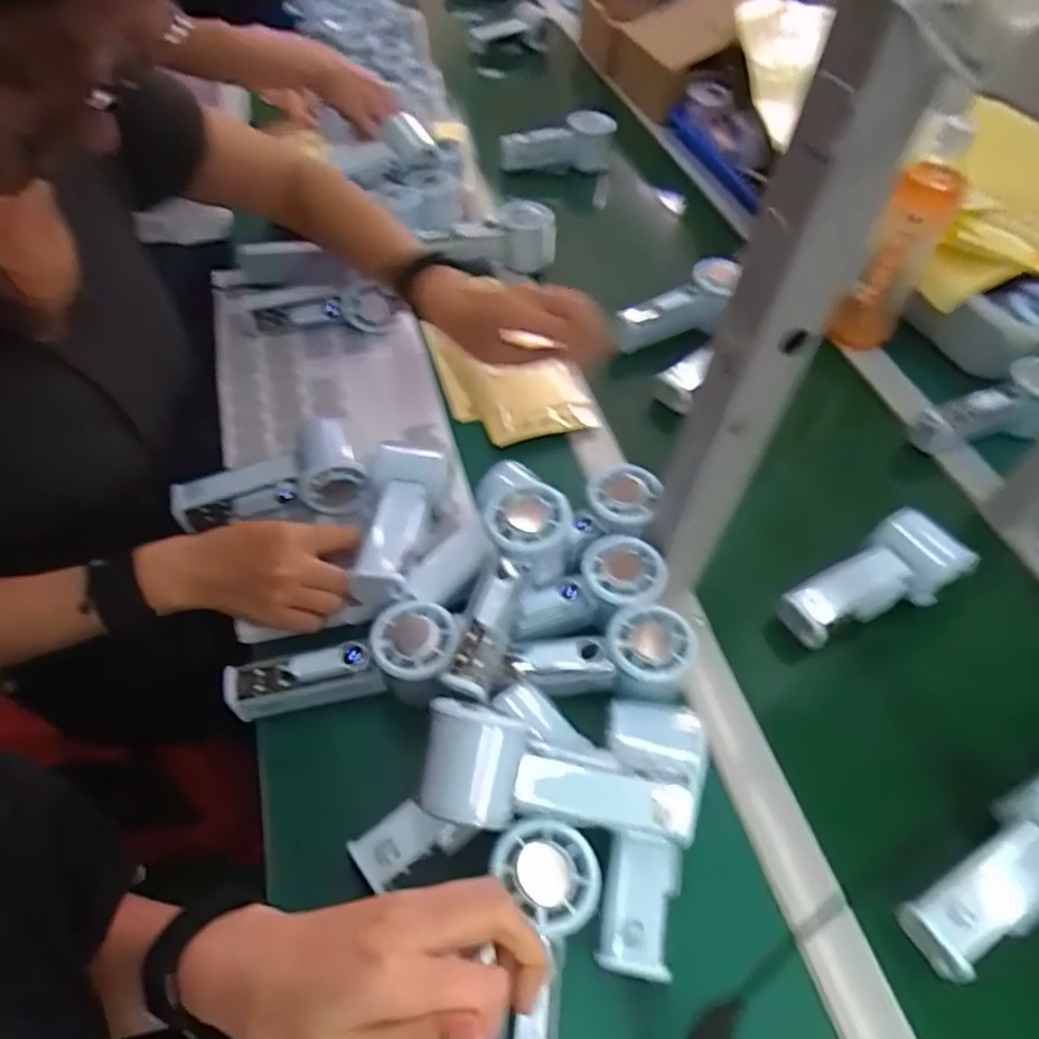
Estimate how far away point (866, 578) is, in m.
0.519
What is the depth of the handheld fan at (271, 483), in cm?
56.6
